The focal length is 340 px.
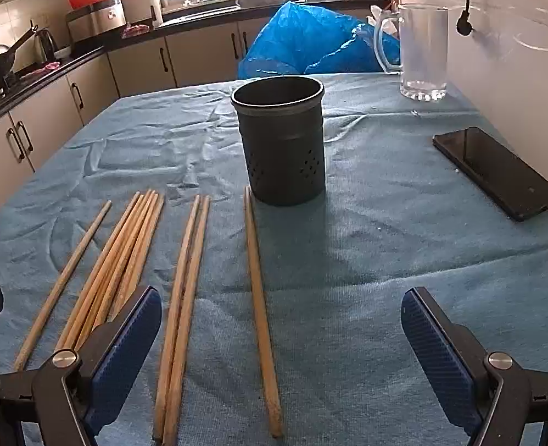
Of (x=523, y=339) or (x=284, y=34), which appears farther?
(x=284, y=34)

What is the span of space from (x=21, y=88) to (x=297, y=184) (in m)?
1.287

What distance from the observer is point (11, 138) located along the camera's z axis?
0.913 m

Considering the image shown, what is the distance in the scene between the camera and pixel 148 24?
1.707m

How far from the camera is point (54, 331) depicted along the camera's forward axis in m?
0.222

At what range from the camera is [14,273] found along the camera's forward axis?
277mm

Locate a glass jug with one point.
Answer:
(421,58)

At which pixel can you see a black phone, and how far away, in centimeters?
(496,170), 29.7 centimeters

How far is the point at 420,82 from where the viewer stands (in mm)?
461

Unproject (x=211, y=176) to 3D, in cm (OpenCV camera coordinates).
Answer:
(-6.9, -5.0, 36.6)

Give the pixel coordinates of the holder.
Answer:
[280,145]

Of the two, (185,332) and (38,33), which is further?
(38,33)

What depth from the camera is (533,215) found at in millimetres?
247

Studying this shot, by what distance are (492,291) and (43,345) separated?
1.129 ft

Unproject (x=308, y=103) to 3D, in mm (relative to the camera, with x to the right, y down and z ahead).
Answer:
(27, -93, 252)

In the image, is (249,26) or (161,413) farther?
(249,26)

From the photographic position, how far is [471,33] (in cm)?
56.8

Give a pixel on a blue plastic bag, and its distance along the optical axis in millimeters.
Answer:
(314, 41), 799 millimeters

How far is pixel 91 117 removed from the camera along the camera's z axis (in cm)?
139.4

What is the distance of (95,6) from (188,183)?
5.145 ft

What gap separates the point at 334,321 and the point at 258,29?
4.841ft
